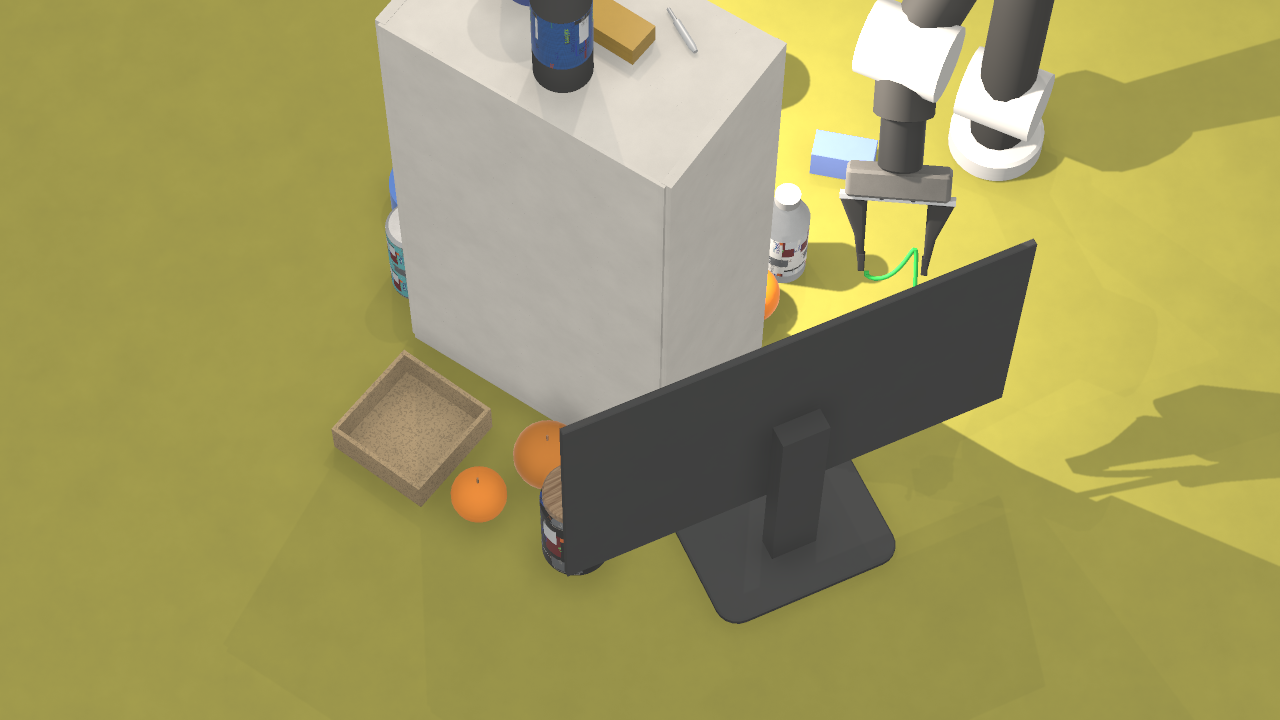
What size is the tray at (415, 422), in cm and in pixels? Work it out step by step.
Actual size ≈ 14.1 cm
Endpoints: (372, 472), (451, 382)
Size in the image = √((451 - 372)² + (472 - 382)²) = 120 px
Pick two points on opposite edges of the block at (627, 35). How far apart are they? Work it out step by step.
Actual size ≈ 6.4 cm
Endpoints: (593, 14), (647, 47)
Size in the image = √((647 - 593)² + (47 - 14)²) = 63 px
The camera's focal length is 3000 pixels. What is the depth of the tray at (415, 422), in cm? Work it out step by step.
Depth = focal length · actual size / size in the image = 3000 · 14.1 / 120 = 352.5 cm
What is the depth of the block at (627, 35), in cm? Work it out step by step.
Depth = focal length · actual size / size in the image = 3000 · 6.4 / 63 = 304.8 cm
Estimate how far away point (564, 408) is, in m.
3.406
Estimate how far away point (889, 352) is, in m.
3.107
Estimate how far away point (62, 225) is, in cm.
357.6
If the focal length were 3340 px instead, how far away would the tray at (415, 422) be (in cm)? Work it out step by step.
Depth = focal length · actual size / size in the image = 3340 · 14.1 / 120 = 392.4 cm
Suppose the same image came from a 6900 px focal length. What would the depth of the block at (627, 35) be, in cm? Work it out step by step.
Depth = focal length · actual size / size in the image = 6900 · 6.4 / 63 = 701.0 cm
